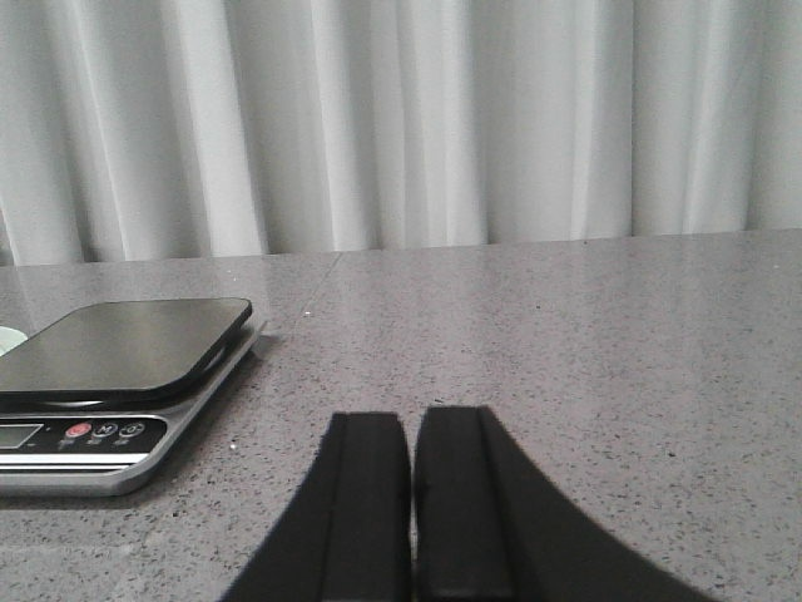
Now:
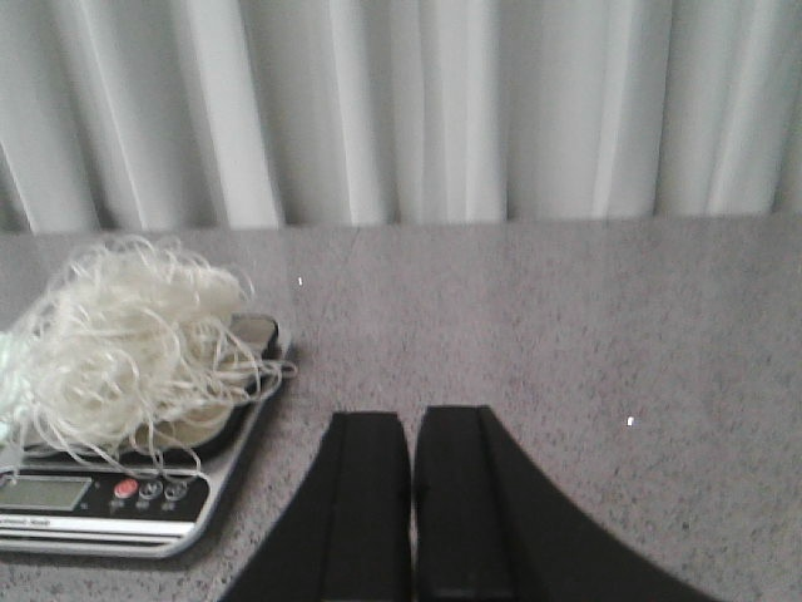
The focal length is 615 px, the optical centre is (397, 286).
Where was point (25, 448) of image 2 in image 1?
out of view
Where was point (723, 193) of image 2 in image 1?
[697, 213]
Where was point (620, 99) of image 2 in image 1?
[590, 122]
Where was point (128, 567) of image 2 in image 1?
[72, 507]
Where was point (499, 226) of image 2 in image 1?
[480, 247]
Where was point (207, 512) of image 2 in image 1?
[162, 446]
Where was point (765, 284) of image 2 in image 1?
[743, 277]
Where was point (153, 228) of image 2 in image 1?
[136, 259]
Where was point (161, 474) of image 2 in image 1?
[116, 418]
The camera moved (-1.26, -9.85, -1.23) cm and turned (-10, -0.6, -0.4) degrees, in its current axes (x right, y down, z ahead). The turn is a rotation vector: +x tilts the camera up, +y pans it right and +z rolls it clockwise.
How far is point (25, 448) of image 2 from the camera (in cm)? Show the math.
Same point in image 1: out of view, so can't triangulate
Depth: about 38.1 cm
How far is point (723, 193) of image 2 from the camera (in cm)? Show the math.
Same point in image 1: (697, 213)
Lens distortion: small
Without the rotation = (697, 213) rotated by (10, 0.6, 0.4) degrees = (717, 102)
Parallax in y = 102 - 193 = -91 px
Pixels from centre = 102 - 286 = -184 px
Depth = (focal length * move down - pixels from centre * move ahead) / parallax = (615 * (-9.85) - (-184) * (-1.23)) / (-91) = (-6057.75 - 226.32) / (-91) = -6284.07 / (-91) = 69.1 cm
